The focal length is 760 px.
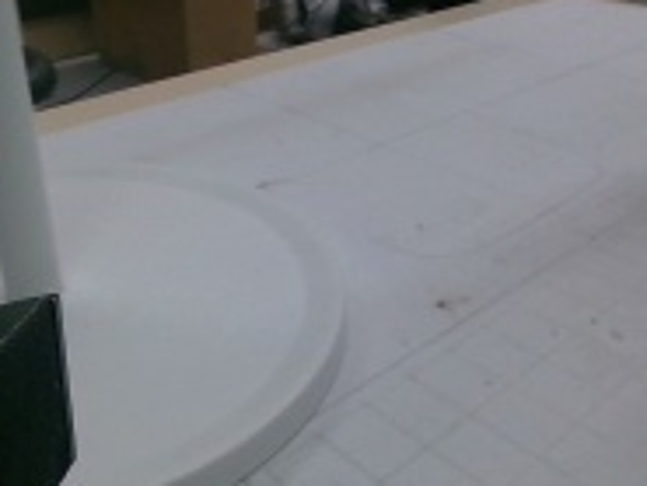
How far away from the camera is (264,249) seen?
28.6cm

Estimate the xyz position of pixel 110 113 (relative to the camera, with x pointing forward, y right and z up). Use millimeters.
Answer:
(436, -122, 73)

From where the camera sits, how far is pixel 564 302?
0.277 metres

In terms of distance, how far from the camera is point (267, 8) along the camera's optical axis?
8.897ft

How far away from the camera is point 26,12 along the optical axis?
249.5 centimetres

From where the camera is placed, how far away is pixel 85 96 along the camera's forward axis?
236.1 cm

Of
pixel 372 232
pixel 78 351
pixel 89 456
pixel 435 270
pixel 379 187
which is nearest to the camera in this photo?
pixel 89 456

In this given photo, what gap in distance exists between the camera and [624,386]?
0.236 meters

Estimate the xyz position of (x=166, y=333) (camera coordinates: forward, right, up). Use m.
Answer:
(0.238, -0.050, -0.029)

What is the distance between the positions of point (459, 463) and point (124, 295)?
12.5cm

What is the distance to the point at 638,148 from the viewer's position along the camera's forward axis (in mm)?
403

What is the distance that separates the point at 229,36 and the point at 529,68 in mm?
2034

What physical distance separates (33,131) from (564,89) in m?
0.352

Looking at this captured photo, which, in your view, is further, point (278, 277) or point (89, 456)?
point (278, 277)

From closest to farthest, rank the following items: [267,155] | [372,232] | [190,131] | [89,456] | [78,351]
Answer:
[89,456]
[78,351]
[372,232]
[267,155]
[190,131]

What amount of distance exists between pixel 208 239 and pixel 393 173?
4.53 inches

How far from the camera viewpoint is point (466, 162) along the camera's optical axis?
382mm

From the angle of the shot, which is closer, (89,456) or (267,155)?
(89,456)

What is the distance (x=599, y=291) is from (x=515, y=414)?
0.081 metres

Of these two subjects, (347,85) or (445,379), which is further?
(347,85)

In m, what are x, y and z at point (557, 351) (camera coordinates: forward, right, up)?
(0.251, 0.077, -0.036)

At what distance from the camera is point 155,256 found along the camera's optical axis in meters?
0.279

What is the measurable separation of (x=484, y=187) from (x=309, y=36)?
8.058 feet
